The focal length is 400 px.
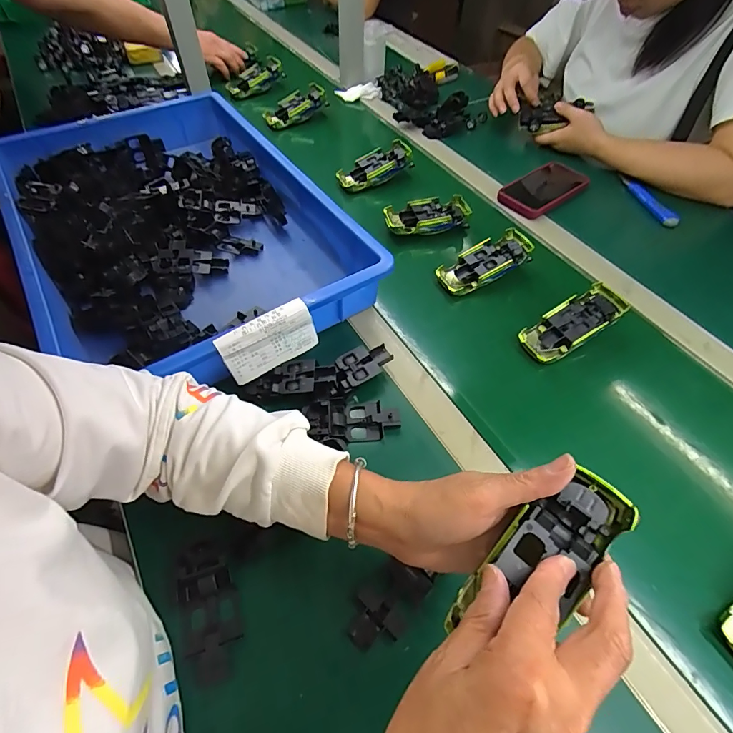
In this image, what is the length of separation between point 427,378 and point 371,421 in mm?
93

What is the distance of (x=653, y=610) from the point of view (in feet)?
1.154

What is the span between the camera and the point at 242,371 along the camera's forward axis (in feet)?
1.395

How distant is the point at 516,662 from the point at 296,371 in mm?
324

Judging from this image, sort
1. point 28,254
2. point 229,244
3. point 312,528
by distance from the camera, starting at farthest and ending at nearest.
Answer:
point 229,244, point 28,254, point 312,528

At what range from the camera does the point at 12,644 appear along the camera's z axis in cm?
17.5

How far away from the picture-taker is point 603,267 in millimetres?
595

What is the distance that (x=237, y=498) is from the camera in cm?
30.9

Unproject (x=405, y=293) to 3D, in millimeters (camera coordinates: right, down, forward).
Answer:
(54, -101, 558)

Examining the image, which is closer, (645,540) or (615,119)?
(645,540)

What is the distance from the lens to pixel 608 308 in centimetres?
50.6

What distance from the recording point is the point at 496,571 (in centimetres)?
22.6

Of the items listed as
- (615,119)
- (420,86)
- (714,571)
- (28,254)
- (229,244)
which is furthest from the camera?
(420,86)

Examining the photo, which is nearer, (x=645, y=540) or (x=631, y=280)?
(x=645, y=540)

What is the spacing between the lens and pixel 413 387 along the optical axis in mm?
467

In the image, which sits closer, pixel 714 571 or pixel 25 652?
pixel 25 652

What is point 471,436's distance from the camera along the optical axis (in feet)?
1.403

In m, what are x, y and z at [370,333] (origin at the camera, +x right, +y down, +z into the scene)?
(0.004, -0.042, 0.515)

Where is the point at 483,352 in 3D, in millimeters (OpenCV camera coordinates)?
(153, -18, 526)

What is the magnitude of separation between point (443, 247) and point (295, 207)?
0.793 feet

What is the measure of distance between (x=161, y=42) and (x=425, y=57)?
0.688 metres

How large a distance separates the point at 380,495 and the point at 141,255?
1.405 ft

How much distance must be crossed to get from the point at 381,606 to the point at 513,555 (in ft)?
0.454
